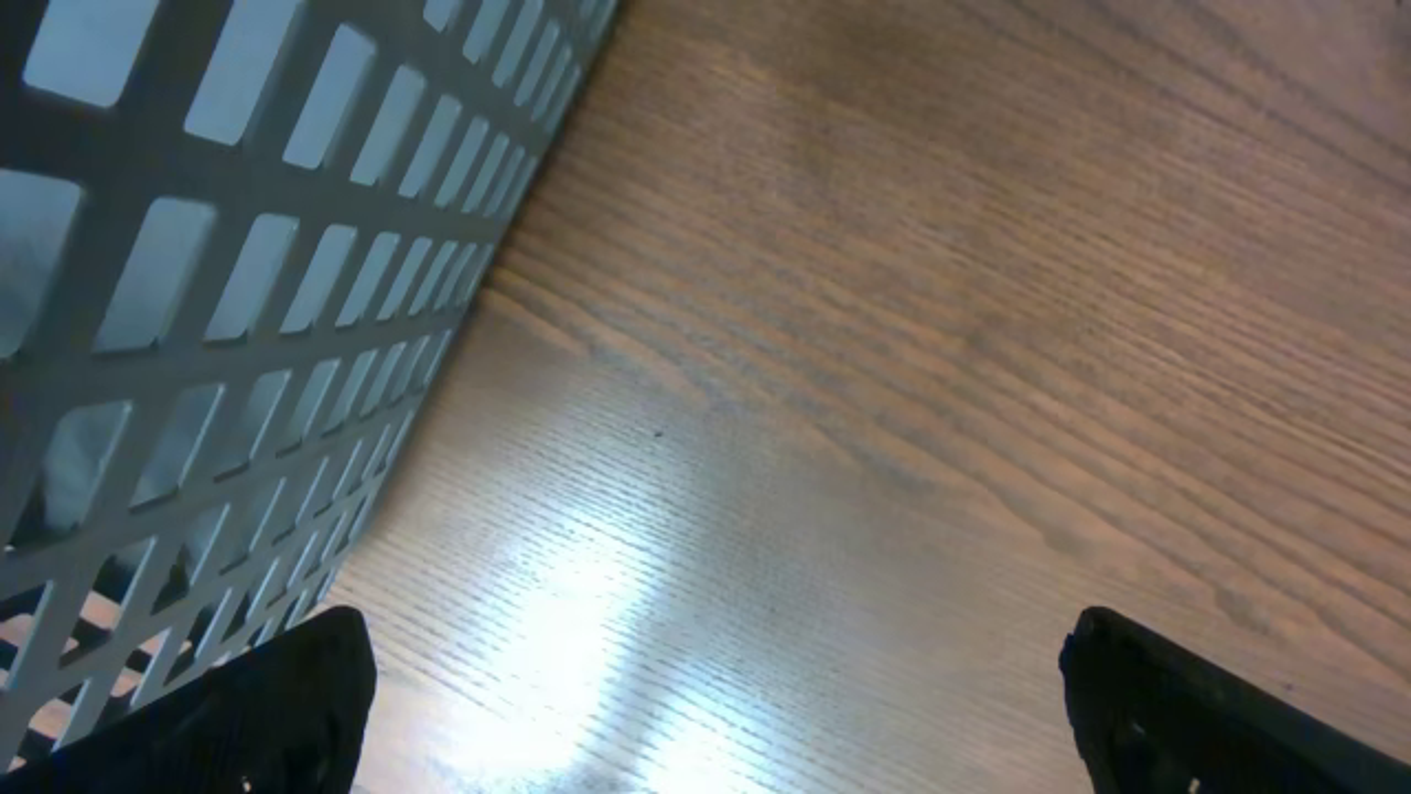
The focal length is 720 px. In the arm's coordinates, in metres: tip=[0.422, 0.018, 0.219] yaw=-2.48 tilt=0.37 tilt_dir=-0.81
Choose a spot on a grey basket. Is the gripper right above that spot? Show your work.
Grey basket: at (272, 153)
Where the gripper would land: (728, 429)
Error right in the picture ≈ -0.078 m
Error up in the picture ≈ 0.074 m
Picture right, in the arm's axes = (cos(yaw), sin(yaw)) = (cos(-2.48), sin(-2.48)) = (-0.789, -0.614)
Picture up, in the arm's axes = (-sin(yaw), cos(yaw)) = (0.614, -0.789)
Move = error right × picture right + error up × picture up = -0.078 × (-0.789, -0.614) + 0.074 × (0.614, -0.789) = (0.107, -0.010) m
Goal = tip + move = (0.422, 0.018) + (0.107, -0.010) = (0.529, 0.008) m
Distance to move = √(0.107² + (-0.010)²) = 0.107 m
Lined up (within 0.02 m)? 0.107 ≥ 0.02, so no
